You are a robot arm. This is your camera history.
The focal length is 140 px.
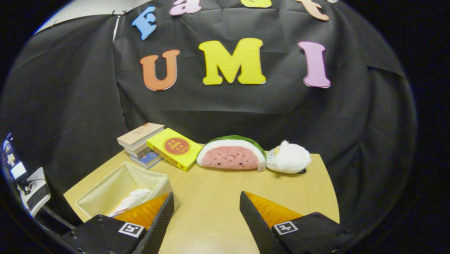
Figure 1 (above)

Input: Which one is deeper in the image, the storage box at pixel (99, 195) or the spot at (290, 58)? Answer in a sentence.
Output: Comparing how far the spot at (290, 58) and the storage box at pixel (99, 195) are from the camera, the farther is the spot at (290, 58).
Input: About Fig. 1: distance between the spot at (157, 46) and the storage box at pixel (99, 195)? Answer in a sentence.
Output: A string stretched from the spot at (157, 46) to the storage box at pixel (99, 195) would measure 1043 mm.
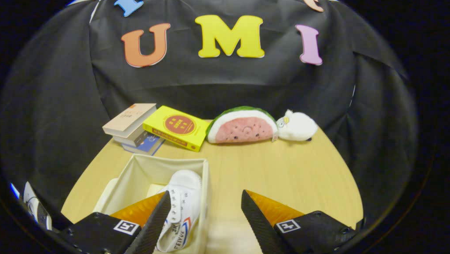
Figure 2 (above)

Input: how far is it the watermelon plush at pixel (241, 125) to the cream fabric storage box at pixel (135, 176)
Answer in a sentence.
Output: distance from the watermelon plush at pixel (241, 125) to the cream fabric storage box at pixel (135, 176) is roughly 415 mm
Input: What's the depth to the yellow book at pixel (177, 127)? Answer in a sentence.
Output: The distance between the camera and the yellow book at pixel (177, 127) comes out to 548 mm.
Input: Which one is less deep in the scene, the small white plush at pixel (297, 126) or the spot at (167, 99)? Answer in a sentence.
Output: In the comparison between the small white plush at pixel (297, 126) and the spot at (167, 99), the closer to the camera is the small white plush at pixel (297, 126).
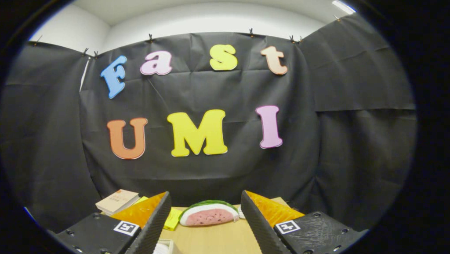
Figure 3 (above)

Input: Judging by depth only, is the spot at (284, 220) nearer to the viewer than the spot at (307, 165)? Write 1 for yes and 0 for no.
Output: 1
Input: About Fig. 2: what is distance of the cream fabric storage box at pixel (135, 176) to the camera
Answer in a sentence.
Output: Seen from the camera, the cream fabric storage box at pixel (135, 176) lies at a depth of 295 mm.
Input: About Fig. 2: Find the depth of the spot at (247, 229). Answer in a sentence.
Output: Measured from the camera, the spot at (247, 229) is 259 mm away.
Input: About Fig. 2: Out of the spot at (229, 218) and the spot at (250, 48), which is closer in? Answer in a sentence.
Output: The nearer to the camera, of the spot at (229, 218) and the spot at (250, 48), is the spot at (229, 218).
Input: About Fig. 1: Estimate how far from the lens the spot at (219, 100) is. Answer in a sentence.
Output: As far as I can tell, the spot at (219, 100) is 797 mm from the camera.
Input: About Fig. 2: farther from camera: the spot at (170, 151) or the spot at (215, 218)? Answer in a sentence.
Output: Between the spot at (170, 151) and the spot at (215, 218), the greater distance from the camera belongs to the spot at (170, 151).
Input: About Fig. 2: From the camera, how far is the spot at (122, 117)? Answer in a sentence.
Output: The estimated depth of the spot at (122, 117) from the camera is 545 mm.
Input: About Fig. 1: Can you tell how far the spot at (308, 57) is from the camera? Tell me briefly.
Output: The depth at the spot at (308, 57) is 588 mm.
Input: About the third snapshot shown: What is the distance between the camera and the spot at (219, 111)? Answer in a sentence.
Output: The distance from the camera to the spot at (219, 111) is 881 mm.
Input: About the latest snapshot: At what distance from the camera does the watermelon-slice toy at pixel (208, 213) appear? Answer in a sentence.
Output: The depth of the watermelon-slice toy at pixel (208, 213) is 535 mm.
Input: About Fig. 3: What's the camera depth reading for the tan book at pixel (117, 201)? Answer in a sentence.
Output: Looking through the camera, the tan book at pixel (117, 201) is about 515 mm away.
